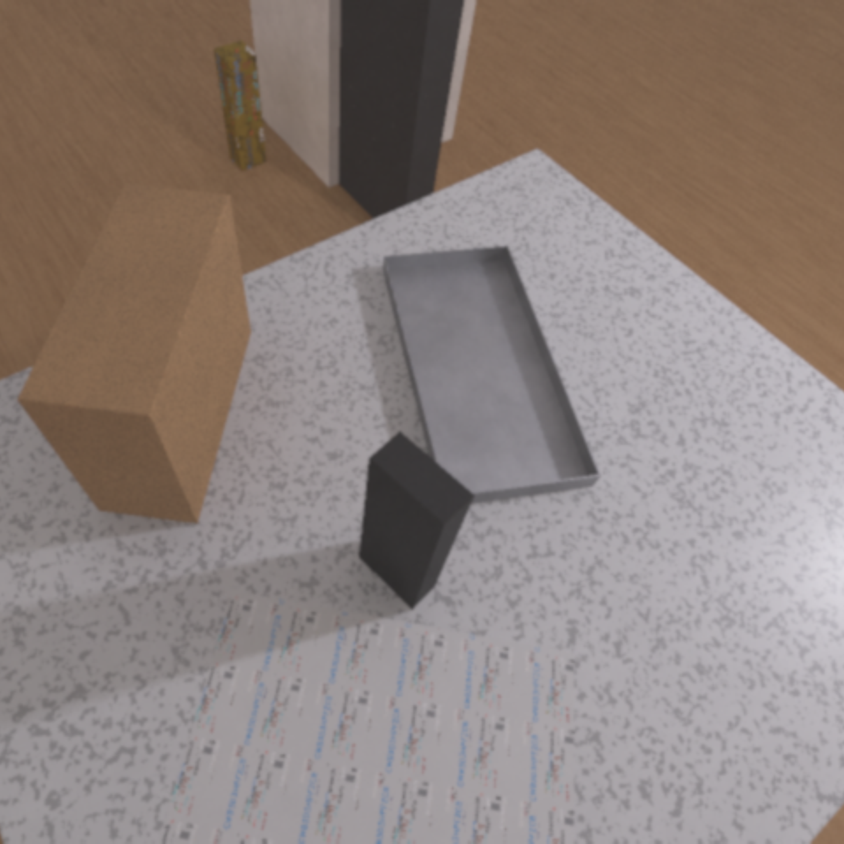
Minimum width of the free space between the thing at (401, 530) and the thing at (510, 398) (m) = 0.061
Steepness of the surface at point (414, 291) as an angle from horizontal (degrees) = 0
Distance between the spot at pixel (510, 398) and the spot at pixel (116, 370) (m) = 0.399
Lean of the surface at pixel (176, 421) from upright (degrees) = 0
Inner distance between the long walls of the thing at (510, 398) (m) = 0.149
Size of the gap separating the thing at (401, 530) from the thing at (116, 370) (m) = 0.150
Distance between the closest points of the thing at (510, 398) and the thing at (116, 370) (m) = 0.161
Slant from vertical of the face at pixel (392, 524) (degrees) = 0
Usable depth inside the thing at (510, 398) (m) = 0.022
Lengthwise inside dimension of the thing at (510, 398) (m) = 0.311
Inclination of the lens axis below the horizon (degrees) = 57
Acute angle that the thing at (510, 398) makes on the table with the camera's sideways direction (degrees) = 78
